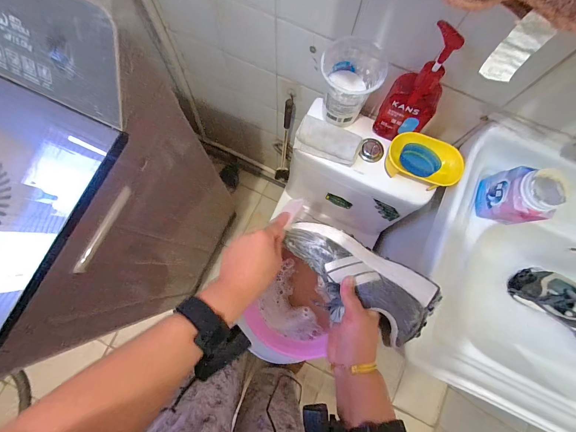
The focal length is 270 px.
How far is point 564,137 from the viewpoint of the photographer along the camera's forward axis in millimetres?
511

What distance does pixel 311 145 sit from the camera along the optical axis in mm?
598

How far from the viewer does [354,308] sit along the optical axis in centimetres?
35.5

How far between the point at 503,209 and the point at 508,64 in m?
0.343

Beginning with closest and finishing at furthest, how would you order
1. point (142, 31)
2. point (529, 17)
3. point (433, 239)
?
1. point (529, 17)
2. point (433, 239)
3. point (142, 31)

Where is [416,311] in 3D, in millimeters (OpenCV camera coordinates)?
(176, 131, 367)

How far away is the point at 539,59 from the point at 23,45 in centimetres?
74.3

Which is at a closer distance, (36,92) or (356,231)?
(36,92)

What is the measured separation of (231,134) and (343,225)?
67.7 centimetres

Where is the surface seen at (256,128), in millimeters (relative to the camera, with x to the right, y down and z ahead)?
(-138, -381, 1157)

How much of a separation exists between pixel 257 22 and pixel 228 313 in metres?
0.598

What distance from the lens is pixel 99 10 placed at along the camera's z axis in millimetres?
284

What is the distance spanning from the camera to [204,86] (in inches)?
37.17

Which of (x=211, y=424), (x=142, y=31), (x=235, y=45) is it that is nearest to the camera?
(x=211, y=424)

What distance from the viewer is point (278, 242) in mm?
397

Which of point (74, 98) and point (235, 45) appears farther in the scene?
point (235, 45)

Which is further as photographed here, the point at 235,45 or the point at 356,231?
the point at 356,231

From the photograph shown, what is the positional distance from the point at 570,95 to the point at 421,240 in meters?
0.339

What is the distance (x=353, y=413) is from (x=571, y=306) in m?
0.590

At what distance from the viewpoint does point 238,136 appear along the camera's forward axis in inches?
47.55

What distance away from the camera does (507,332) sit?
68.3 centimetres

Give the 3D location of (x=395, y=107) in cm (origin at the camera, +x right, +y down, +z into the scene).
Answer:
(21.1, -21.4, 52.3)

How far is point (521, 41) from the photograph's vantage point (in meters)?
0.247
